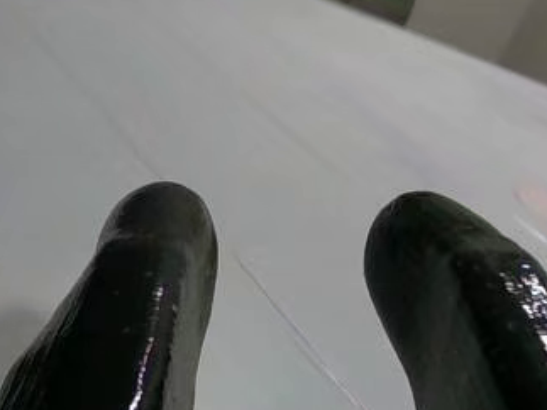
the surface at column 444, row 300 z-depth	8.0cm.
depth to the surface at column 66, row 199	25.9cm.
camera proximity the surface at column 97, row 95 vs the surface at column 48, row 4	The surface at column 97, row 95.
